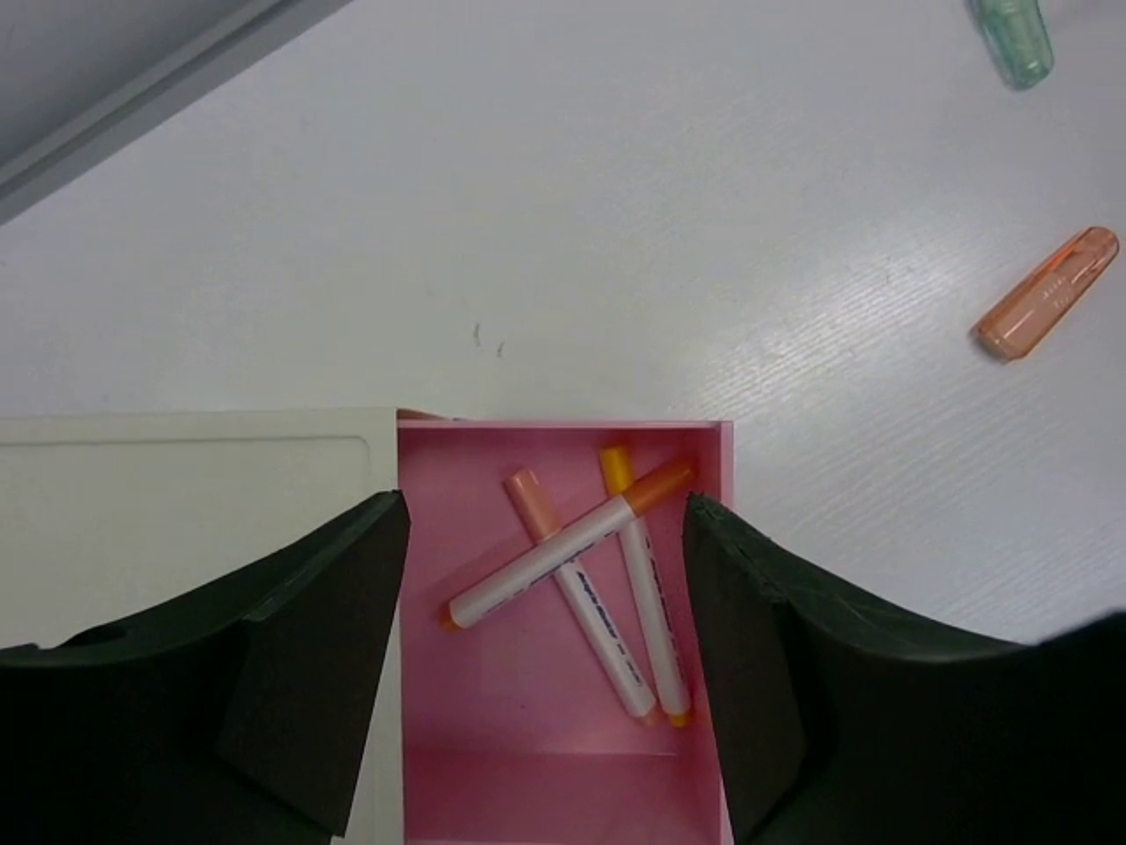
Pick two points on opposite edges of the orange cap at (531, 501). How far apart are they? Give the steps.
Physical size ≈ 3.0 cm
Opposite edges: (517, 474), (548, 535)
Size in pixels = √((548 − 517)² + (535 − 474)²) = 68 px
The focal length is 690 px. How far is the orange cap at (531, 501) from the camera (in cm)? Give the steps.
Depth = focal length × physical size / size in pixels = 690 × 3.0 / 68 = 30.4 cm
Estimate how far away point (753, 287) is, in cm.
38.3
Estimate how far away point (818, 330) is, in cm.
37.9
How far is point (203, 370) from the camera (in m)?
0.410
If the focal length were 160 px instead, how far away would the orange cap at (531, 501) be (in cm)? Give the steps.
Depth = focal length × physical size / size in pixels = 160 × 3.0 / 68 = 7.1 cm
